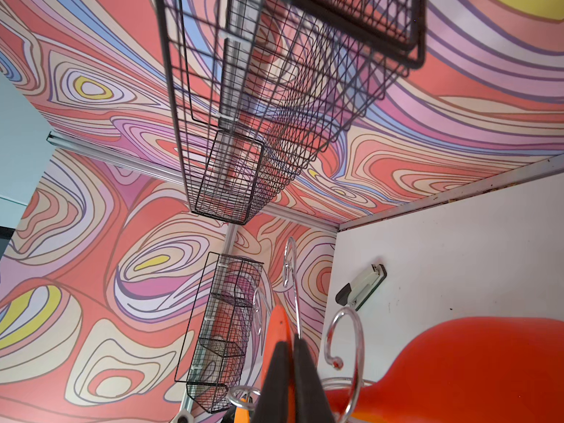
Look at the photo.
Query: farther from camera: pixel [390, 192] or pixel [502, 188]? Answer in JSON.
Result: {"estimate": "pixel [390, 192]"}
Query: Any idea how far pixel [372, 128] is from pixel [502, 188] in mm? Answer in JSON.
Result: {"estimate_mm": 239}
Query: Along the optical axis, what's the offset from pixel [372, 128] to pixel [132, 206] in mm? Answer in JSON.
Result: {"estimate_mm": 369}
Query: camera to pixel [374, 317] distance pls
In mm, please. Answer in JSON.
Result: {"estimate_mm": 592}
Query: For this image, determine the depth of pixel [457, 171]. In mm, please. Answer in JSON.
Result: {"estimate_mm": 447}
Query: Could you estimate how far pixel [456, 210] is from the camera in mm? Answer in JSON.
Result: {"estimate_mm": 458}
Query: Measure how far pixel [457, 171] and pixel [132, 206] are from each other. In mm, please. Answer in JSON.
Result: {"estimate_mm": 864}
